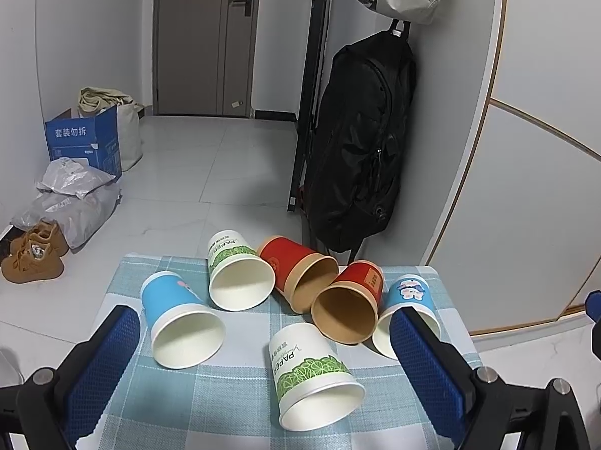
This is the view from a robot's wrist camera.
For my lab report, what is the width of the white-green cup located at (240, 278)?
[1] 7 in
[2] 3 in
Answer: 2
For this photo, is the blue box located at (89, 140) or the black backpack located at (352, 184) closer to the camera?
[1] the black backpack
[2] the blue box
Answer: 1
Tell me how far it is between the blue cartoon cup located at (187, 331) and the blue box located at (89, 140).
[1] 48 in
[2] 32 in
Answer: 1
